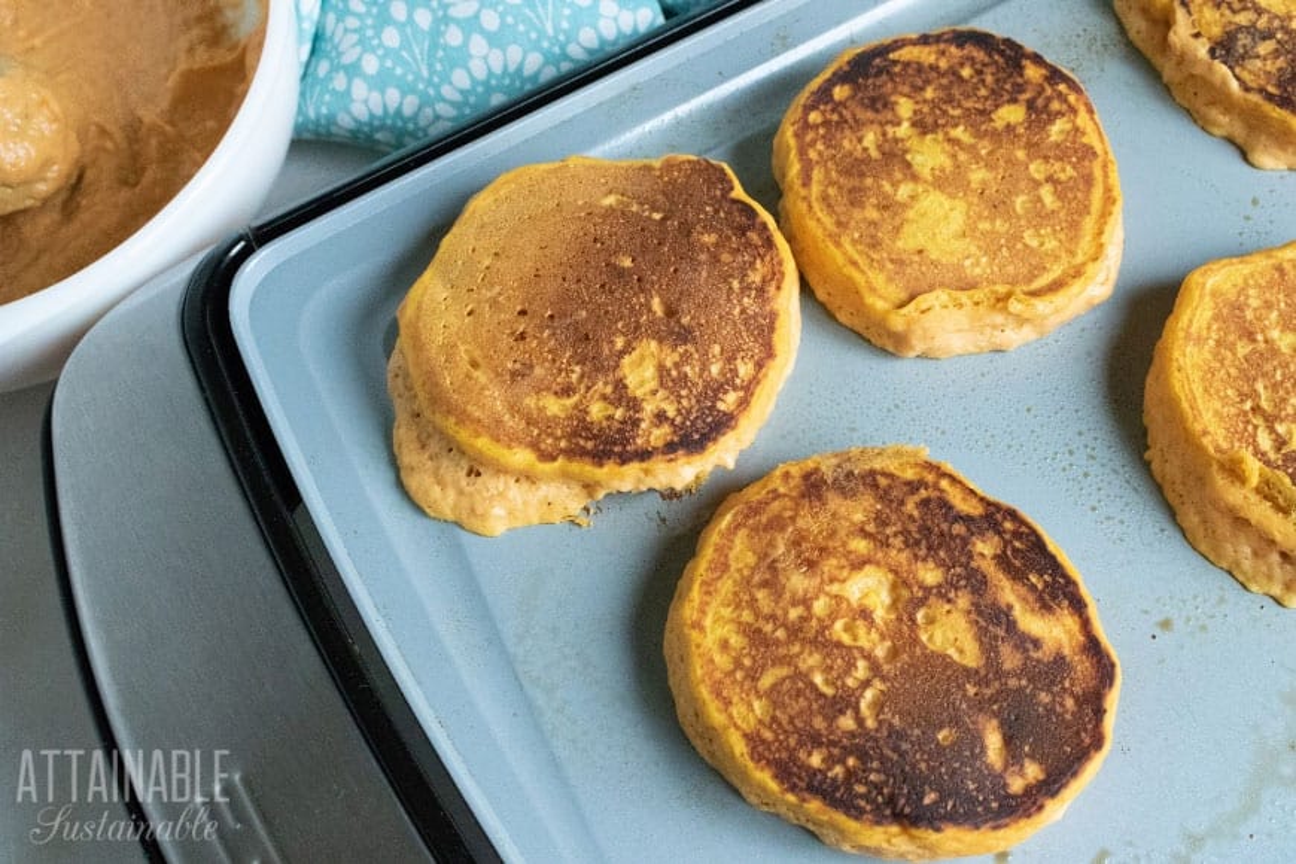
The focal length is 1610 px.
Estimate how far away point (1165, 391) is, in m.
0.36
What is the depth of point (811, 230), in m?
0.37
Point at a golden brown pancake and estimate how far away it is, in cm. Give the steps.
Location: (596, 332)
Edges: (396, 440), (781, 237)
Size in pixels = √((781 − 396)² + (440 − 237)²) = 435 px
Physical size ≈ 9.6 cm
Depth = focal length × physical size ÷ size in pixels = 1610 × 9.6 ÷ 435 = 35.5 cm
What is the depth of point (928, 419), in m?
0.37
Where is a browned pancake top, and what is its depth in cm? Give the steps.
Location: (901, 645)
Edges: (714, 535), (1092, 758)
Size in pixels = √((1092 − 714)² + (758 − 535)²) = 439 px
Physical size ≈ 9.2 cm
Depth = focal length × physical size ÷ size in pixels = 1610 × 9.2 ÷ 439 = 33.7 cm
